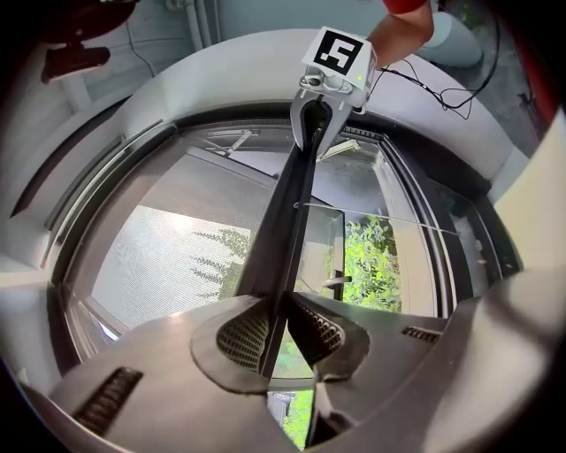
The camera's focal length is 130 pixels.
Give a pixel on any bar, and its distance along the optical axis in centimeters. [287, 221], 13.7 centimeters
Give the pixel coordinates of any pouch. not visible
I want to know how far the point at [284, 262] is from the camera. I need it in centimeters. 12.1
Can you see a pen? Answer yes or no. no
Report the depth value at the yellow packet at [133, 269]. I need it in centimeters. no yellow packet in this image
